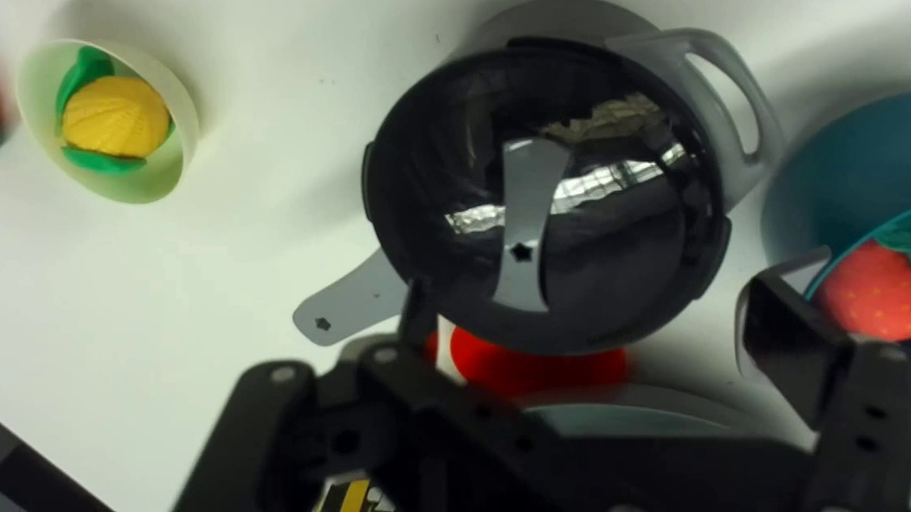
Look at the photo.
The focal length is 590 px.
breadth of the small bowl ... 8.2 cm
depth of the small bowl ... 27.1 cm
far object the dark round lid vs the toy strawberry ... The toy strawberry
